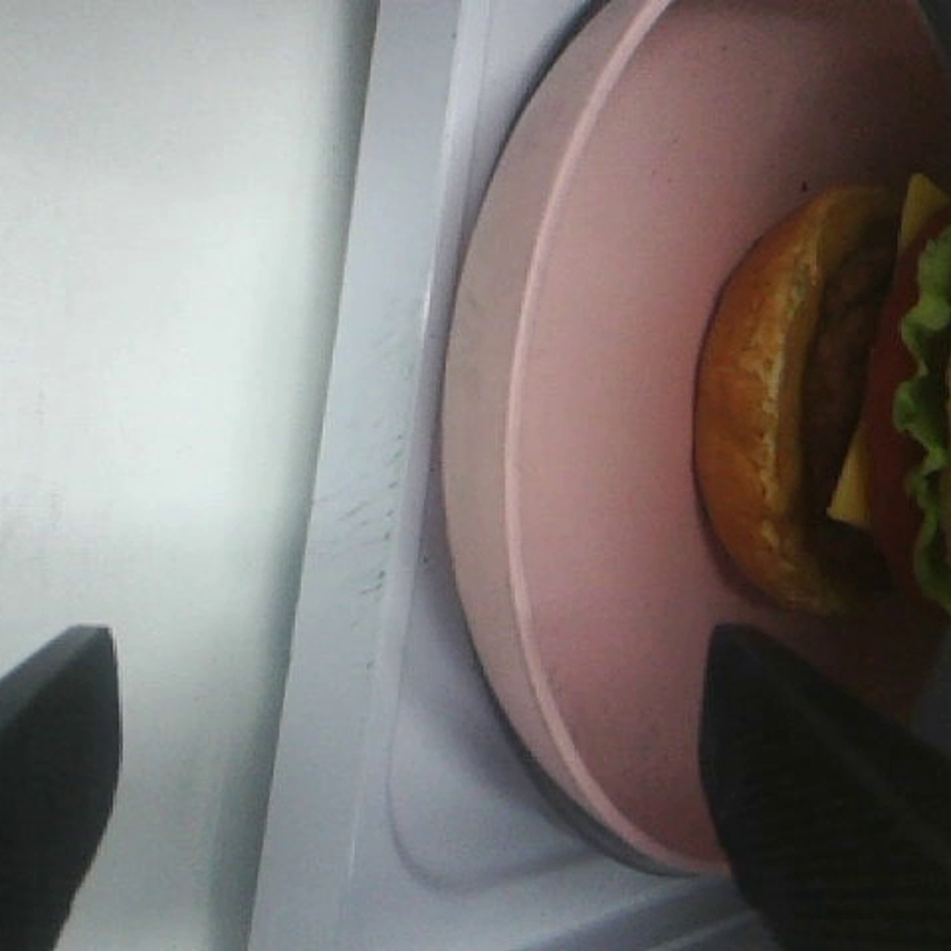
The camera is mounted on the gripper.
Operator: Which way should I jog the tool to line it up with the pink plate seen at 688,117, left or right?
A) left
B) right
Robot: B
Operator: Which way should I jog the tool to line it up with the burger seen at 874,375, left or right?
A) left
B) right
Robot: B
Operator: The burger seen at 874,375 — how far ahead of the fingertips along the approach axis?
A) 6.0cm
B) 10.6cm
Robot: B
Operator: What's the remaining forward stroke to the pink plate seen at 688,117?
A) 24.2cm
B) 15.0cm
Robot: B
